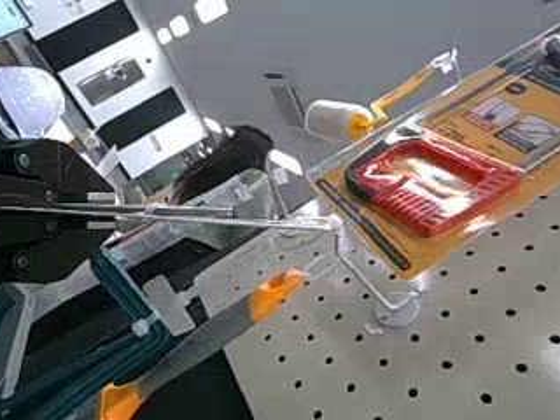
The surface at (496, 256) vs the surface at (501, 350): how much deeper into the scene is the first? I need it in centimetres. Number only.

6.1

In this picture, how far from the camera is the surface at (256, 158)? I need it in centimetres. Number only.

159.5

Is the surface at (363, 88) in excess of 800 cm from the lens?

No

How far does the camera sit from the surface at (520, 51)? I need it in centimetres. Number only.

33.0

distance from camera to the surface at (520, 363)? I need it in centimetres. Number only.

23.4

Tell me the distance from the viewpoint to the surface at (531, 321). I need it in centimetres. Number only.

25.2

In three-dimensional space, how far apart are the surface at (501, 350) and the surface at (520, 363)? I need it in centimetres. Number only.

1.2

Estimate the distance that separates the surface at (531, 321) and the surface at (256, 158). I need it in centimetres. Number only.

139.9

